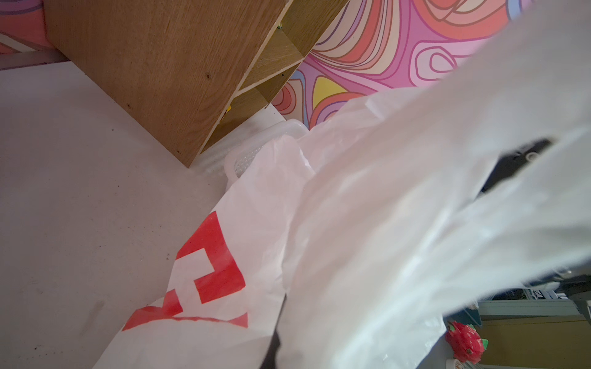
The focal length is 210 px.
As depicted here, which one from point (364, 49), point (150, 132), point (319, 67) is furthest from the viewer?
point (319, 67)

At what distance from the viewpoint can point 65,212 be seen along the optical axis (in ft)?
0.799

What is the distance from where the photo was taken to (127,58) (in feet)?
0.928

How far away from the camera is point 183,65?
26.1cm

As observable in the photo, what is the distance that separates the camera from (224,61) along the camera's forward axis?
241 mm

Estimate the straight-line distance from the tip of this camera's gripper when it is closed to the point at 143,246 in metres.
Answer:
0.277

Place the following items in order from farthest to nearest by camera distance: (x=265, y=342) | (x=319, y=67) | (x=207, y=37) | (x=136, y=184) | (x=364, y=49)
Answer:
(x=319, y=67), (x=364, y=49), (x=136, y=184), (x=207, y=37), (x=265, y=342)

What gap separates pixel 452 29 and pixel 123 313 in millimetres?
751

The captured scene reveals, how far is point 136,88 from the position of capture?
308mm

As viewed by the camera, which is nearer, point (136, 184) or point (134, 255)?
point (134, 255)

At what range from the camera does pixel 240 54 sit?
0.757 ft

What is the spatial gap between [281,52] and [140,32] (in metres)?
0.252

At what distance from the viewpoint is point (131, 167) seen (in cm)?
31.0

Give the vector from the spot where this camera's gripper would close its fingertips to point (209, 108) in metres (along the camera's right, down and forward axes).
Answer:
(-0.119, -0.145, 0.189)

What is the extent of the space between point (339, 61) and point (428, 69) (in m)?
0.223

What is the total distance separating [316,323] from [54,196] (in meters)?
0.340

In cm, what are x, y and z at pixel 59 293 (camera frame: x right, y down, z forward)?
(-24.7, 10.9, 21.4)

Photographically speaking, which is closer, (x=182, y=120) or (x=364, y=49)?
(x=182, y=120)

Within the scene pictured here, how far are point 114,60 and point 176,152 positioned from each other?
141mm

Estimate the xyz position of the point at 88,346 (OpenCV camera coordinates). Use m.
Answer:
(-0.214, 0.158, 0.211)

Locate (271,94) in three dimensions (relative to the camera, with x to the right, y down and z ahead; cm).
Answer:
(-7.3, -22.7, 57.6)

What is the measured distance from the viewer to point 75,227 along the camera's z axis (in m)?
0.244

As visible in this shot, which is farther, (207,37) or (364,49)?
(364,49)

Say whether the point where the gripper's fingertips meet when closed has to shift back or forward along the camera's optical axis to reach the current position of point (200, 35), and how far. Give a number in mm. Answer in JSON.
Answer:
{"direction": "forward", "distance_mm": 140}

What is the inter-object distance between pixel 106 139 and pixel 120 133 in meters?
0.022

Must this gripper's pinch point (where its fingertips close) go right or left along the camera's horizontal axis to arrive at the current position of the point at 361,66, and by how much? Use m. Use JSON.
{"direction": "right", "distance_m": 0.175}

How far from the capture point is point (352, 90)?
598 mm
